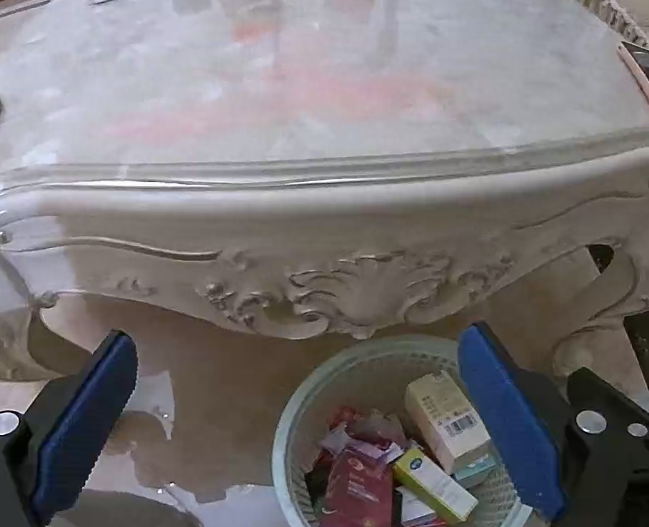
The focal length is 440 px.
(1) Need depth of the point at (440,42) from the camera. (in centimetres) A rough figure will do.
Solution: 32 centimetres
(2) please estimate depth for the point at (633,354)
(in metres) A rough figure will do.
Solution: 0.65 metres
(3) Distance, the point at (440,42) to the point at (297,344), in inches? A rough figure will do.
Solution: 19 inches
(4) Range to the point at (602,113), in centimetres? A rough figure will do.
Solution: 26 centimetres
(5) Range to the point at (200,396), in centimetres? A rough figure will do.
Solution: 62 centimetres
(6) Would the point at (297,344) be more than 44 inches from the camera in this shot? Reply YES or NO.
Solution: NO
